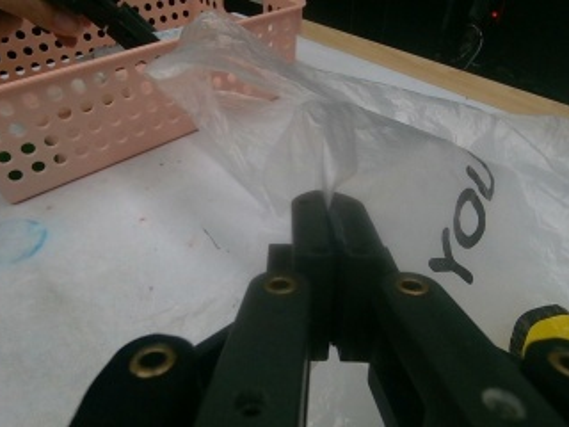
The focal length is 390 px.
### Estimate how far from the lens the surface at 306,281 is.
approx. 74 millimeters

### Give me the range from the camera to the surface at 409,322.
approx. 62 millimeters

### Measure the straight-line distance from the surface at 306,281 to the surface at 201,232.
approx. 184 millimeters

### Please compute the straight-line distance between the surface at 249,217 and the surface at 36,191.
approx. 158 millimeters

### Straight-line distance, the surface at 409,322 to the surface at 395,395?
approx. 15 millimeters

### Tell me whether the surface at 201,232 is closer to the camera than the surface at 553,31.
yep

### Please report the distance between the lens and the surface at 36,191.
approx. 280 millimeters

